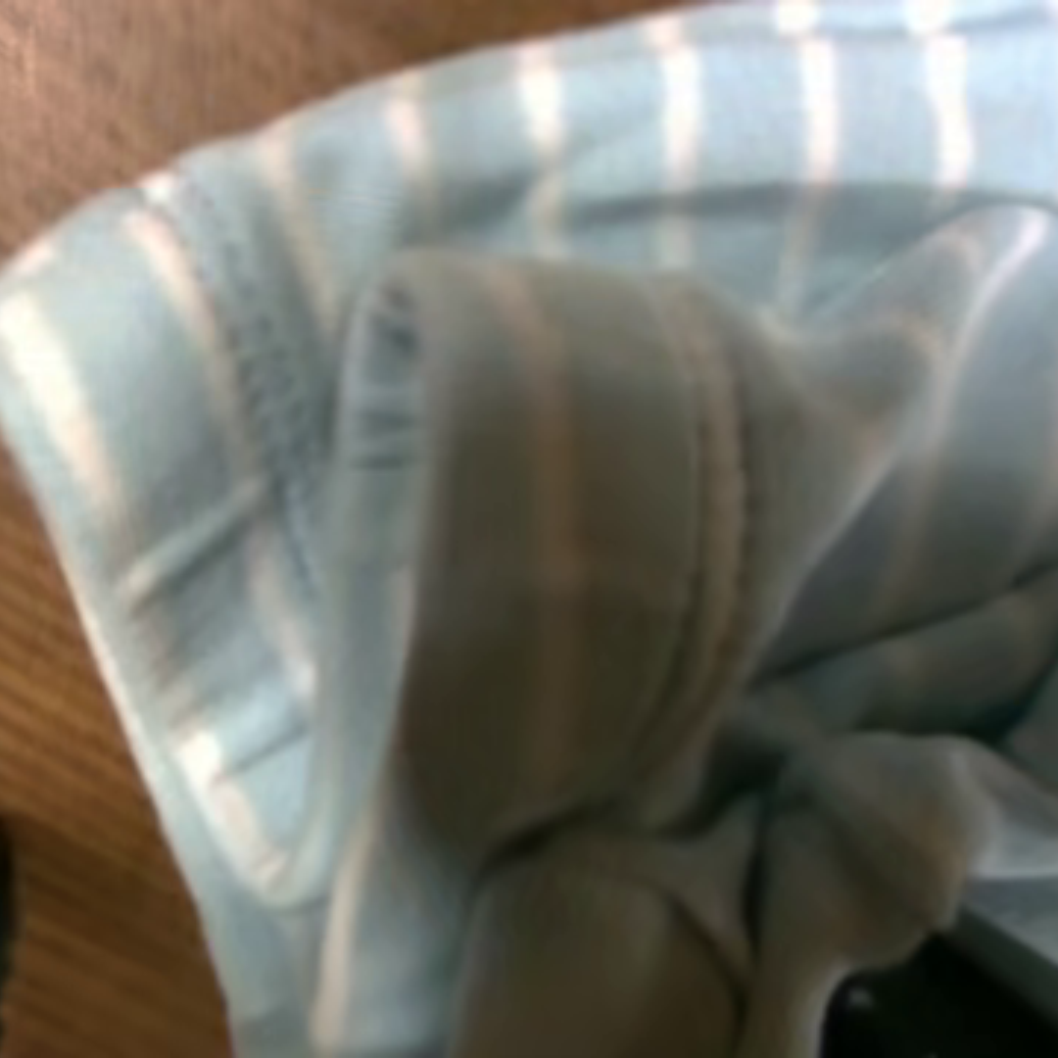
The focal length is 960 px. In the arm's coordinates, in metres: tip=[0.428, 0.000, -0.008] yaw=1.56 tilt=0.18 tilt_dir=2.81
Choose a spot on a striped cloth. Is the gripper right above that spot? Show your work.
Striped cloth: at (668, 415)
Where the gripper would land: (396, 869)
Gap right in the image ≈ 0.020 m
Gap up in the image ≈ 0.047 m
Image right, in the arm's axes = (cos(yaw), sin(yaw)) = (cos(1.56), sin(1.56)) = (0.011, 1.000)
Image up, in the arm's axes = (-sin(yaw), cos(yaw)) = (-1.000, 0.011)
Move = gap right · image right + gap up · image up = 0.020 · (0.011, 1.000) + 0.047 · (-1.000, 0.011) = (-0.047, 0.021) m
Target = tip + move = (0.428, 0.000) + (-0.047, 0.021) = (0.381, 0.021) m
Length of the move = √((-0.047)² + 0.021²) = 0.051 m
Lined up (within 0.02 m)? 0.051 ≥ 0.02, so no
